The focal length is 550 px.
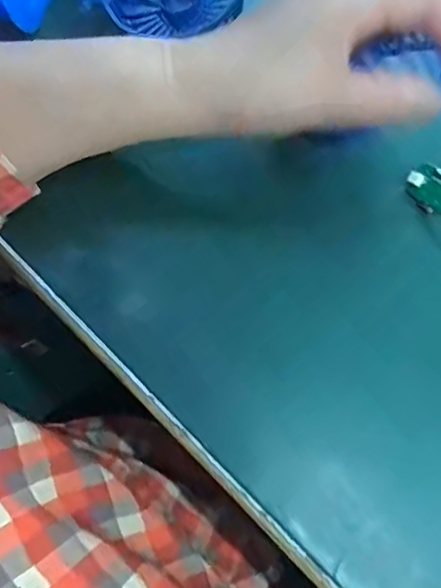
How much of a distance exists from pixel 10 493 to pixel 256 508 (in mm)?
119

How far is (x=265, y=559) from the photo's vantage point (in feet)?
1.295

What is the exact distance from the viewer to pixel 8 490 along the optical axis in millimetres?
286

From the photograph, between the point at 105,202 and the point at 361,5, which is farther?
the point at 105,202

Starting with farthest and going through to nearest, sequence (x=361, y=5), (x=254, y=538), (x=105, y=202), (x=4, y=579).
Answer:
(x=254, y=538) > (x=105, y=202) > (x=4, y=579) > (x=361, y=5)

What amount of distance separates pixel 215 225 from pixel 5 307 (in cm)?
53.6

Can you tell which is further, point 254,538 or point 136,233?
point 254,538

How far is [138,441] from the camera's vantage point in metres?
0.485

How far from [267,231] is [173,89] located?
0.146m

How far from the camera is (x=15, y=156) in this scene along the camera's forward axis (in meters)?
0.255

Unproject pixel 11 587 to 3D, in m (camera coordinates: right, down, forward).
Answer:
(-0.088, 0.120, 0.257)

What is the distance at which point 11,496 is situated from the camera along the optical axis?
284 millimetres

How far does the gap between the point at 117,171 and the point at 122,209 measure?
2.8 centimetres

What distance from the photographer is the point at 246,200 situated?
34.9cm

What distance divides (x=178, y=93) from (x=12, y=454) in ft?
0.639

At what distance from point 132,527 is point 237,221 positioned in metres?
0.186

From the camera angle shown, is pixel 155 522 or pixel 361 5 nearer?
pixel 361 5

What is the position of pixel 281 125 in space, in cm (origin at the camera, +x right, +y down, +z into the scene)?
(2.8, -7.9, 24.7)

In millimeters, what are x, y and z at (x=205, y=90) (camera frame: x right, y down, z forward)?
(-7, -93, 239)

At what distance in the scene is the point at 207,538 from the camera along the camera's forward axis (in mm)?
398

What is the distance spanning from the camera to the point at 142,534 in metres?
0.333

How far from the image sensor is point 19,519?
27.7 cm

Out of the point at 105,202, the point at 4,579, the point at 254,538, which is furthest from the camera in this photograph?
the point at 254,538
